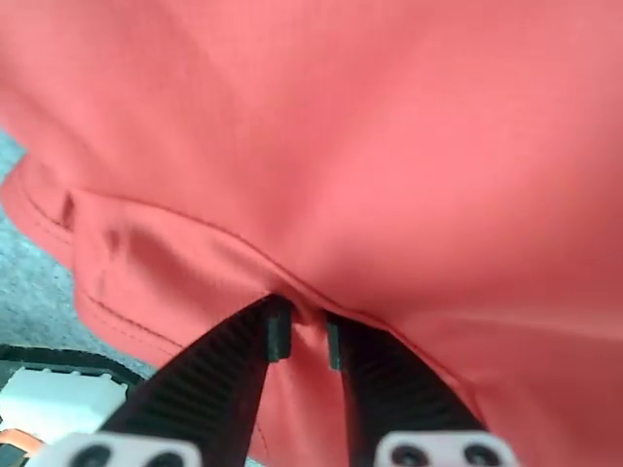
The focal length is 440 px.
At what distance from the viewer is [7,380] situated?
0.628 feet

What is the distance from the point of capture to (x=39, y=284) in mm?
136

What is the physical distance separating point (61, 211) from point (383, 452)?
88mm

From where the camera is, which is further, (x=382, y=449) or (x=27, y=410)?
(x=27, y=410)

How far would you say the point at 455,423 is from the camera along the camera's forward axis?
0.273ft

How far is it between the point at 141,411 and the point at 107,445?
0.035 ft

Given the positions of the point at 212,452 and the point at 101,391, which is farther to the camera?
the point at 101,391

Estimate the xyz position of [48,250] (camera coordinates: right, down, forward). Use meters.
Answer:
(-0.069, 0.004, 0.111)

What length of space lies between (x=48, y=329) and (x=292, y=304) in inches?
3.95

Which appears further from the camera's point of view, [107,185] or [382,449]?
[107,185]

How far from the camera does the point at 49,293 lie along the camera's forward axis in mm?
139

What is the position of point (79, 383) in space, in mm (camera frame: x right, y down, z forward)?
(-91, 57, 166)

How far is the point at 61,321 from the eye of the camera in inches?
5.86

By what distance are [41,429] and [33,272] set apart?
0.282ft

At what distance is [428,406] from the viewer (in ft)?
0.284

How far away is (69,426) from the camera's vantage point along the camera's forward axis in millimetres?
167

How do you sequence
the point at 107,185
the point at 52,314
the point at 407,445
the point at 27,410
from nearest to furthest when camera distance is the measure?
the point at 407,445, the point at 107,185, the point at 52,314, the point at 27,410

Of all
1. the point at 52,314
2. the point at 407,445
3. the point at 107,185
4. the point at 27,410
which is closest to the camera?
the point at 407,445

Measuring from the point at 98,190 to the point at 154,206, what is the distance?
0.013 meters

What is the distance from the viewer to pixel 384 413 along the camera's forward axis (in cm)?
8.5

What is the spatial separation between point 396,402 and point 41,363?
0.153 metres

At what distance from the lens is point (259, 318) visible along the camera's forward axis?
109 millimetres

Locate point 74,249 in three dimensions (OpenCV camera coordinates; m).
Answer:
(-0.061, 0.004, 0.109)
